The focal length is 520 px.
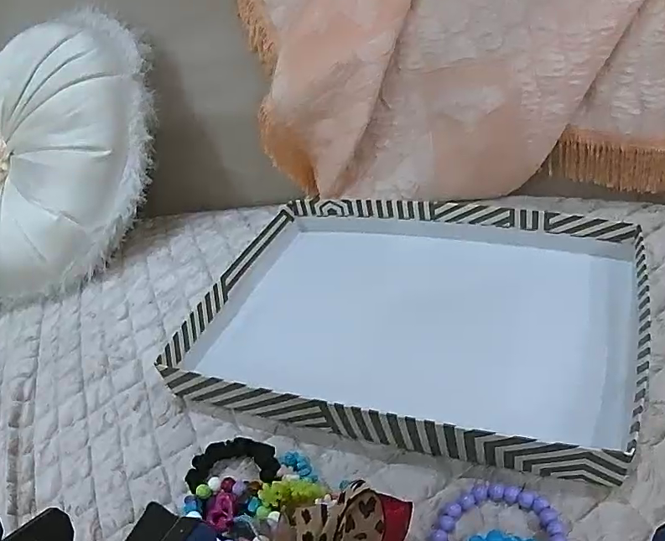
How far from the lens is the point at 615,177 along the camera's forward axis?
1.449ft

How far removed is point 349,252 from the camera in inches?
19.08

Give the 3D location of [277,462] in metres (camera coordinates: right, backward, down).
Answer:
(-0.035, -0.297, 0.114)

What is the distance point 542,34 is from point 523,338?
11.09 inches

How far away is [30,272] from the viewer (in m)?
0.573

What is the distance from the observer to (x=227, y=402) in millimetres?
354

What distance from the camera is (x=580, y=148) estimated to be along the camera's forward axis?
17.54 inches

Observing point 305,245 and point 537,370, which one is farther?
point 305,245

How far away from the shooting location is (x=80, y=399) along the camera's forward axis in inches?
16.79

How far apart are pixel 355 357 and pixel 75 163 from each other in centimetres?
41.1

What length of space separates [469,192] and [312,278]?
183 millimetres

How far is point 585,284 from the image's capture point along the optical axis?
1.237ft

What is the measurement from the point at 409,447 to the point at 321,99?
36.3 cm

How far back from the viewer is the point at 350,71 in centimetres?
49.1

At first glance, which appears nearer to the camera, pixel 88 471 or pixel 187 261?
pixel 88 471

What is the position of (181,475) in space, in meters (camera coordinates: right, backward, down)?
(-0.108, -0.326, 0.134)

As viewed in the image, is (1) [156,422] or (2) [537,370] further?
(1) [156,422]

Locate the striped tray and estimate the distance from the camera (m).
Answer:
[220,293], 0.439 m
